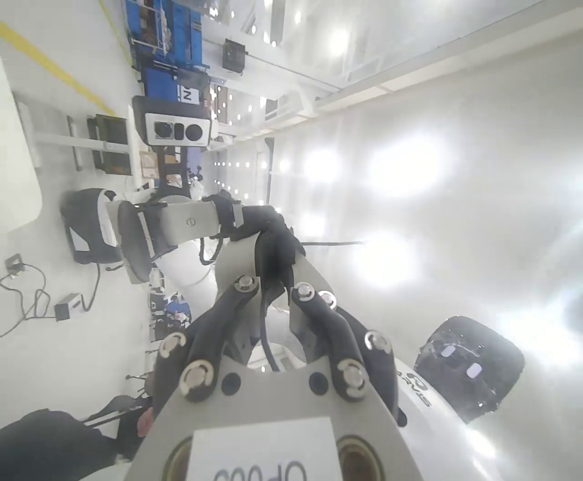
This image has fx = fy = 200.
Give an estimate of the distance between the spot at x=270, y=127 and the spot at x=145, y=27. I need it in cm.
338.3 cm
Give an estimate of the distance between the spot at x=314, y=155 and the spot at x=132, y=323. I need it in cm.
542.8 cm
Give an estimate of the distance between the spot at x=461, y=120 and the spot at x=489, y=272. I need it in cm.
225.3 cm
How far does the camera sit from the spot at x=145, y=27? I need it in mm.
4077 mm
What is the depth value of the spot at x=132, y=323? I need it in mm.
3400 mm
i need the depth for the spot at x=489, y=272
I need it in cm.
284.2 cm
